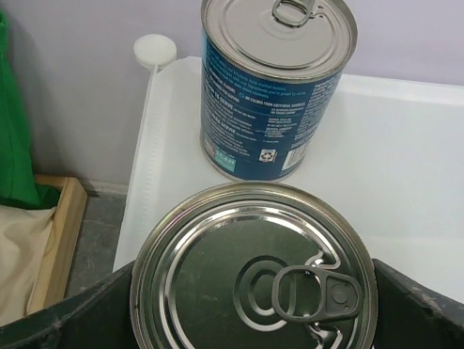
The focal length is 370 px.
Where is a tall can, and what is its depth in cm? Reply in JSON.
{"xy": [278, 50], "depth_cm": 19.3}
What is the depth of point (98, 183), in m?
0.58
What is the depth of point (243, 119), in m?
0.21
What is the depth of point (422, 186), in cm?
29.5
